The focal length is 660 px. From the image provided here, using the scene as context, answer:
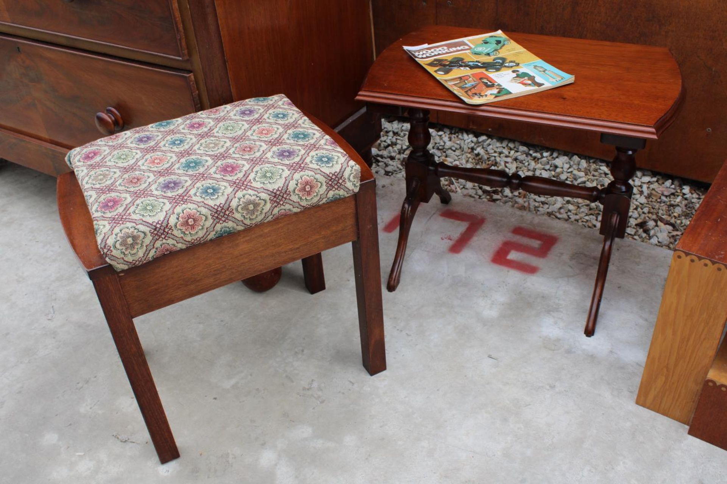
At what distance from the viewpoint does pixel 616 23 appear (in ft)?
5.99

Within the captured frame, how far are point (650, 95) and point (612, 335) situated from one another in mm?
540

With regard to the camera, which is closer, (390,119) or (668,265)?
(668,265)

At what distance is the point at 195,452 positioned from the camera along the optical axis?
4.29 ft

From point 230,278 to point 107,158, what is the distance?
12.3 inches

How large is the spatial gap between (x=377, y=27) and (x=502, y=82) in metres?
1.02

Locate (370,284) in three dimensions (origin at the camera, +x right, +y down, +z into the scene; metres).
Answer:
(0.01, 0.08, 1.30)

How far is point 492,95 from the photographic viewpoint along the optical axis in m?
1.32

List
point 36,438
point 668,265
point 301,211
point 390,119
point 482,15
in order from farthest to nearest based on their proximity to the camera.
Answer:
point 390,119, point 482,15, point 668,265, point 36,438, point 301,211

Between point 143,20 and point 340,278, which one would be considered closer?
point 143,20

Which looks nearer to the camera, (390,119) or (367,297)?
(367,297)

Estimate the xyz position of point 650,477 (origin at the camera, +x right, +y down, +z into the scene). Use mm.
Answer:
(519, 426, 1202)

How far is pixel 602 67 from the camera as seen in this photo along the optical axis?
1413 millimetres

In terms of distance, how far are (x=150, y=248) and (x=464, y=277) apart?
35.3 inches

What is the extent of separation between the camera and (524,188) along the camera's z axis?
1653 millimetres

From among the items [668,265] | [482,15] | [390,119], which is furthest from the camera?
[390,119]

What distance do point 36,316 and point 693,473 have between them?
5.01 feet

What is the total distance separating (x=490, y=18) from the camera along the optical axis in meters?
2.03

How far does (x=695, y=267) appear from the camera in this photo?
3.74ft

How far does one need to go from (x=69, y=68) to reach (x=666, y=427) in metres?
1.60

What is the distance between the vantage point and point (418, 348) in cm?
150

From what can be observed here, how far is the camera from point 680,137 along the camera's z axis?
1864 millimetres

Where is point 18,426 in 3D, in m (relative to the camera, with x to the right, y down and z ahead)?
(-0.73, 0.39, 1.40)
